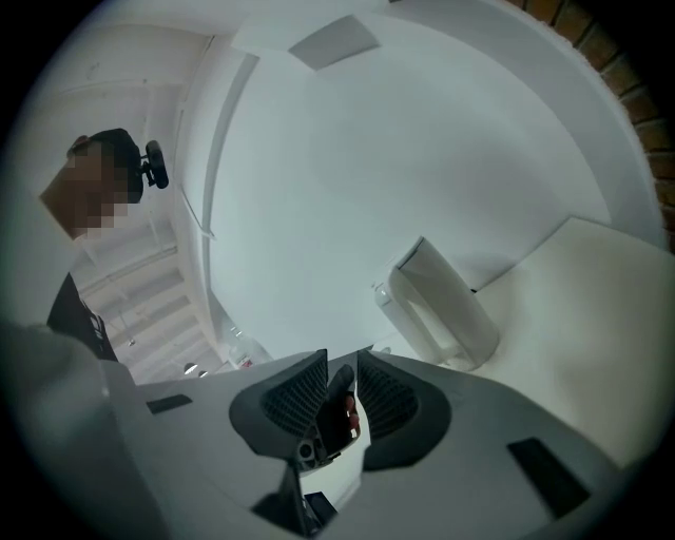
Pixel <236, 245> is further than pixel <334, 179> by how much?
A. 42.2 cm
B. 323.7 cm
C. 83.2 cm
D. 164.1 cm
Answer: A. 42.2 cm
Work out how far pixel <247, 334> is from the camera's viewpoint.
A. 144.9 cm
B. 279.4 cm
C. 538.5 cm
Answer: A. 144.9 cm
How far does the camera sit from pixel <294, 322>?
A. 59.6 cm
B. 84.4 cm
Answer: B. 84.4 cm
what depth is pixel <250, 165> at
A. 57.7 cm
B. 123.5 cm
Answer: A. 57.7 cm
